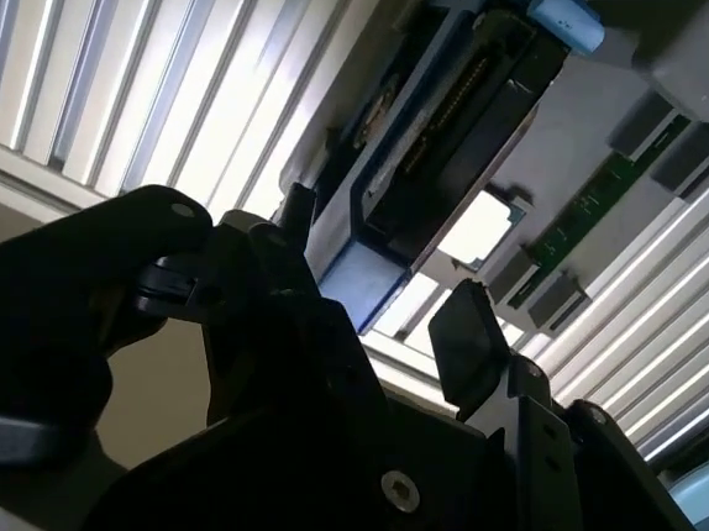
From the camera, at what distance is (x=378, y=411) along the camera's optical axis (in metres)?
0.07

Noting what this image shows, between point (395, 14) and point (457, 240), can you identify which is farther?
point (457, 240)

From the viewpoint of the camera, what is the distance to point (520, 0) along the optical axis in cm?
11.8

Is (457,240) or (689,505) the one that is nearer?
(457,240)

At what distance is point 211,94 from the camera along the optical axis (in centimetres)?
26.6

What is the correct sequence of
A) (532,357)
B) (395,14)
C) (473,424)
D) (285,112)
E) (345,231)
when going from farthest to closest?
(532,357)
(285,112)
(395,14)
(345,231)
(473,424)

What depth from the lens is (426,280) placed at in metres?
0.32

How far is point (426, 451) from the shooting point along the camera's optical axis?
77 mm

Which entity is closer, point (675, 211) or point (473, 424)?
point (473, 424)

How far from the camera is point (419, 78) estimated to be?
0.501 ft

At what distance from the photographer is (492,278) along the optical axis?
12.13 inches

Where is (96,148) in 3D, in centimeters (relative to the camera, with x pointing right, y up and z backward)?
(-14.6, 6.6, -28.0)

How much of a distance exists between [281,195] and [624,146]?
0.19m

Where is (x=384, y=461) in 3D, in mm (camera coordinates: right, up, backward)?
(4, -27, -65)

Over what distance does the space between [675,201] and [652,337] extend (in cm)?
10.7

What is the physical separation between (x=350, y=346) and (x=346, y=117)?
0.675ft

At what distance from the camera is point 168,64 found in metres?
0.26

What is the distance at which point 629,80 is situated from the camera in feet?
0.84

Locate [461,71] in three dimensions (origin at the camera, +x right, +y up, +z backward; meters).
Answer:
(0.027, 0.049, -0.123)

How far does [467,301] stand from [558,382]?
27.3 centimetres

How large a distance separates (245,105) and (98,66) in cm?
7.7

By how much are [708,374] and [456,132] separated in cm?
36.5

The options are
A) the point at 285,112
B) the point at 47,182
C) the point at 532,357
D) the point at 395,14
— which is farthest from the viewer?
the point at 532,357
